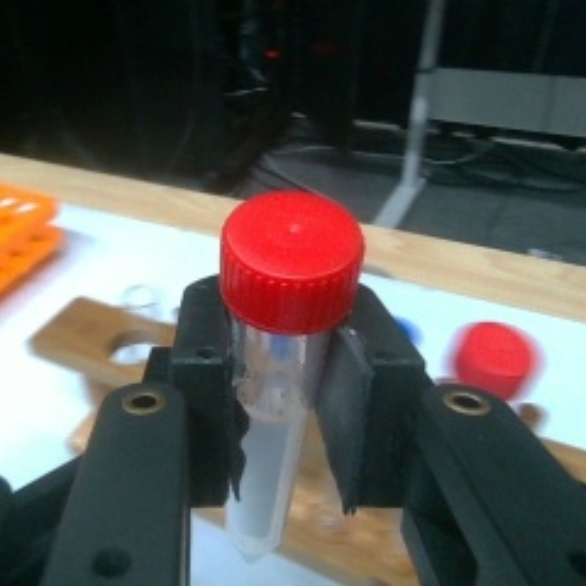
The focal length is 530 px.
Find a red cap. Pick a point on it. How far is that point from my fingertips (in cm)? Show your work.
Where the fingertips would meet: at (262, 333), depth ≈ 11.2 cm
Red cap: at (291, 235), depth ≈ 8.0 cm
Forward = object depth - fingertip depth = 8.0 - 11.2 = -3.2 cm
Right of the fingertips ≈ 0.2 cm
Down from the fingertips ≈ -1.7 cm
Straight-line distance = √(forward² + right² + down²) = √((-3.2)² + 0.2² + (-1.7)²) = 3.6 cm
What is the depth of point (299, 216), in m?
0.08
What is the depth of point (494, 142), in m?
1.93
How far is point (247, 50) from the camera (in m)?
1.91
